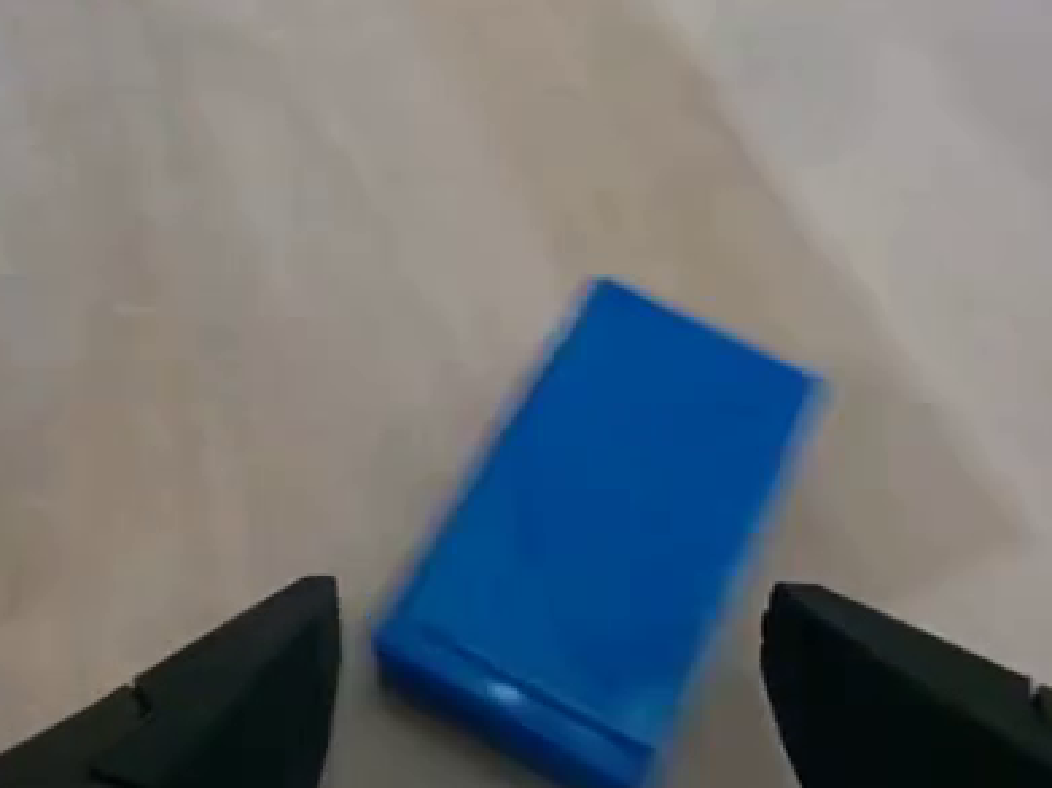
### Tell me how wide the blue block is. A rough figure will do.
approx. 34 mm

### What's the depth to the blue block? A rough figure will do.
approx. 104 mm

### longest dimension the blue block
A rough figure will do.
approx. 61 mm

